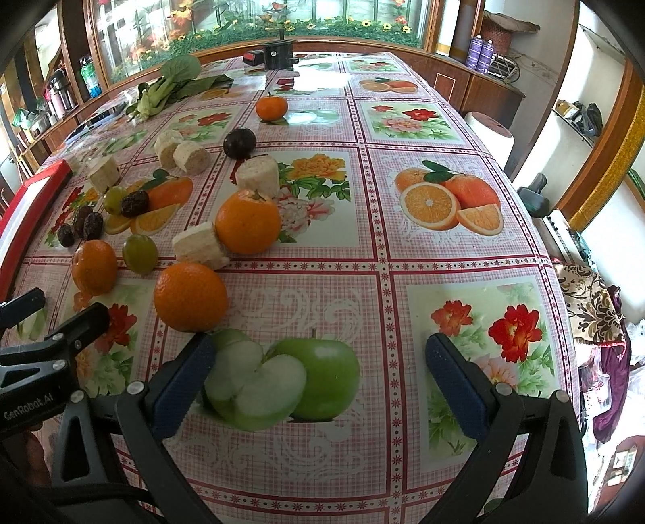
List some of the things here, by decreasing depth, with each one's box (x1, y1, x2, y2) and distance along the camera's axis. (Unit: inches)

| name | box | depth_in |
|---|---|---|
| white stool | [464, 112, 514, 170] | 30.0 |
| orange fruit | [362, 82, 390, 92] | 11.0 |
| orange fruit | [255, 93, 288, 121] | 8.2 |
| dark purple round fruit | [223, 128, 256, 160] | 6.8 |
| orange fruit | [395, 168, 429, 193] | 6.7 |
| orange fruit | [147, 177, 193, 212] | 6.6 |
| orange fruit | [443, 174, 500, 209] | 6.4 |
| orange fruit | [400, 182, 460, 231] | 6.1 |
| orange fruit | [104, 215, 131, 235] | 5.9 |
| orange fruit | [130, 204, 181, 236] | 5.9 |
| orange fruit | [456, 204, 504, 236] | 5.8 |
| green grape | [103, 186, 127, 215] | 5.7 |
| green grape | [122, 234, 158, 275] | 4.6 |
| orange fruit | [214, 190, 282, 254] | 4.6 |
| orange fruit | [154, 262, 228, 333] | 3.6 |

